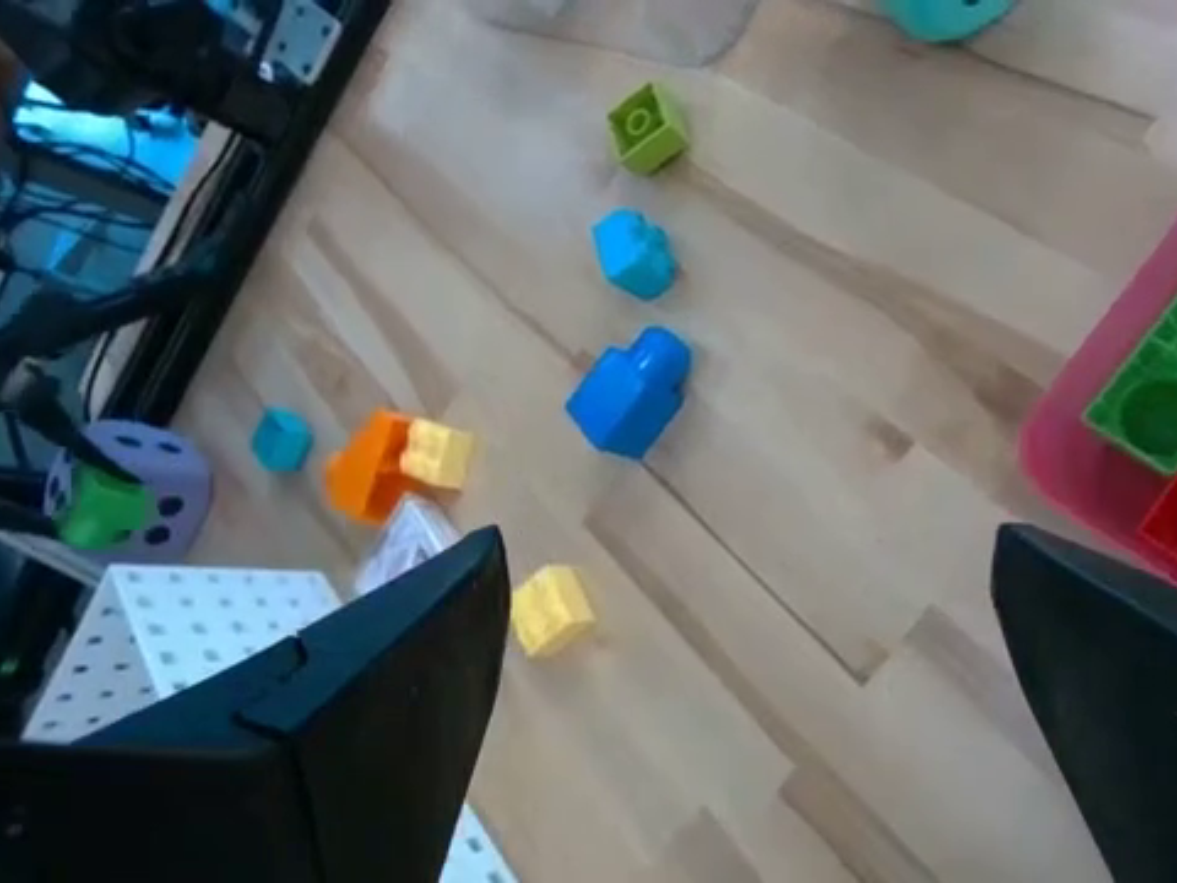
[request] Please check if the green block located at (646, 121)'s width goes beyond 9 centimeters.
A) Yes
B) No
[reply] B)
